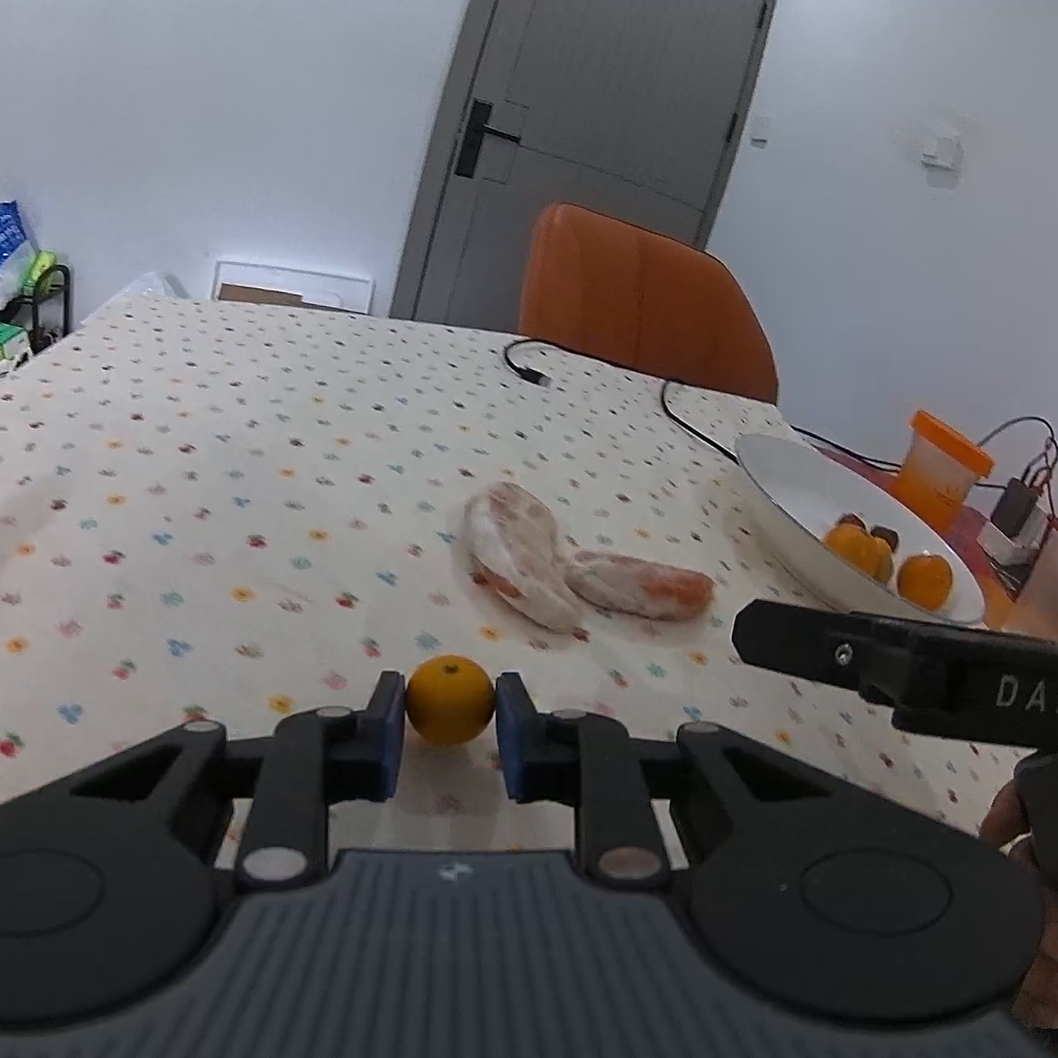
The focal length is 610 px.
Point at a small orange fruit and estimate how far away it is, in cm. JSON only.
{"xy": [448, 692], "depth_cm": 14.5}
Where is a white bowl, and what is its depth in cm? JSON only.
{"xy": [801, 490], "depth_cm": 40.3}
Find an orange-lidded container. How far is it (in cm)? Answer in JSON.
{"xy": [946, 465], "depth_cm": 44.0}
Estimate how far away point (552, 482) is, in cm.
34.0
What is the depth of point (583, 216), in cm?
65.8
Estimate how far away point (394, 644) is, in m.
0.206
